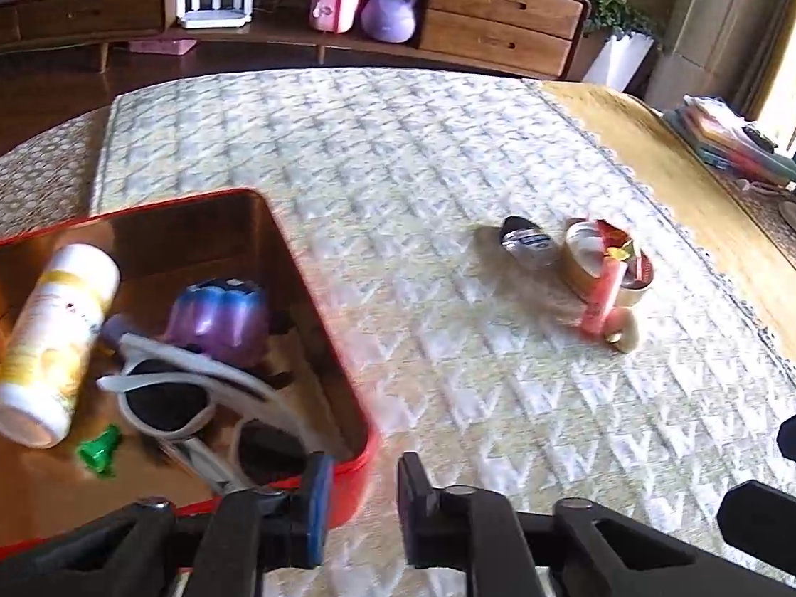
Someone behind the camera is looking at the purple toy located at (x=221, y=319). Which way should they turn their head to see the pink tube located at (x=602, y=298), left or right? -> right
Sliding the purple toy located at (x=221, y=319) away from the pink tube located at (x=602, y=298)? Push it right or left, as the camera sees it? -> left
